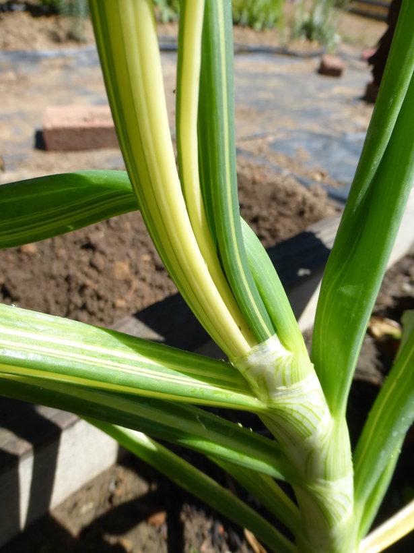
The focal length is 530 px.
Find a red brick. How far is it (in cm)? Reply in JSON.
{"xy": [78, 128], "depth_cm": 130.3}
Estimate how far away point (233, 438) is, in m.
0.38
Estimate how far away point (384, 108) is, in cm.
32.0
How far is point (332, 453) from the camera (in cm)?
37.8
